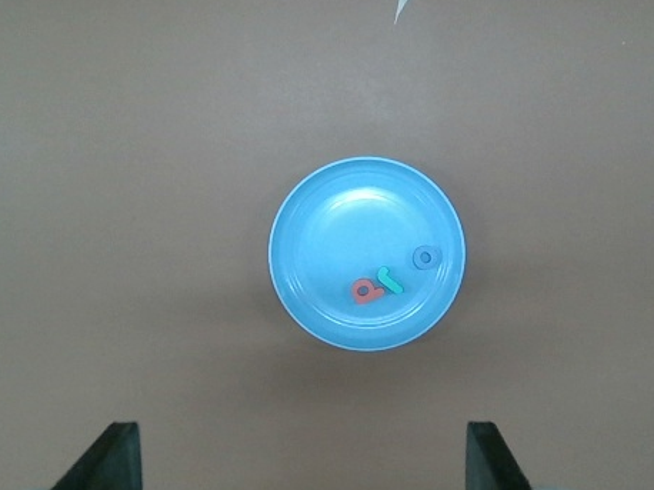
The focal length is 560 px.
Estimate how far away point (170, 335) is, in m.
0.60
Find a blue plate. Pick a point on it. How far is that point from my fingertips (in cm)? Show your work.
Where the fingertips would meet: pixel (305, 434), depth: about 16.4 cm
Blue plate: pixel (366, 240), depth: about 57.8 cm
Ahead = object depth - fingertip depth = 57.8 - 16.4 = 41.4 cm
Right of the fingertips: about 3.8 cm
Down from the fingertips: about -4.6 cm
Distance = sqrt(ahead^2 + right^2 + down^2) = sqrt(41.4^2 + 3.8^2 + (-4.6)^2) = 41.8 cm
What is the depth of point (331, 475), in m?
0.61
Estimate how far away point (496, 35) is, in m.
0.56
